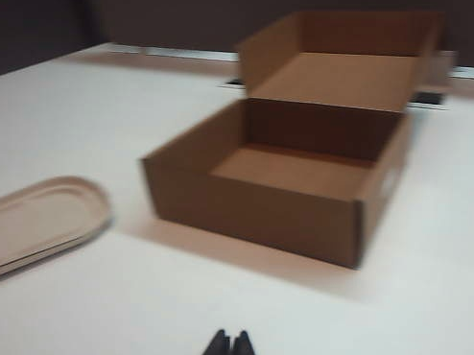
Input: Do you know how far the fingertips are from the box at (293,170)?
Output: about 393 mm
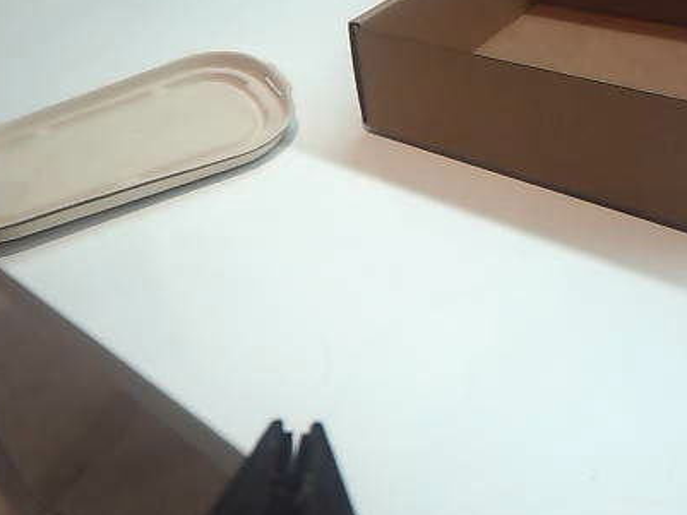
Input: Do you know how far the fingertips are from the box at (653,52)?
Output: about 405 mm
